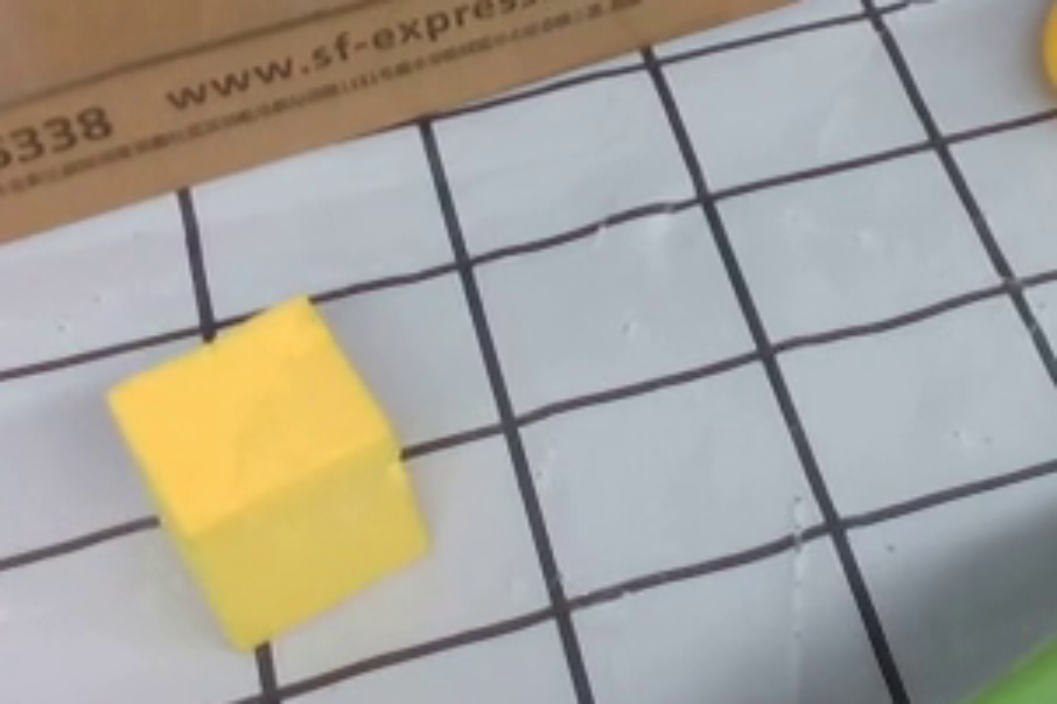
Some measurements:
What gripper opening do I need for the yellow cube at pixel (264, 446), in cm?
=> 3.6 cm.
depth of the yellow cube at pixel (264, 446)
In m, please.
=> 0.334 m.
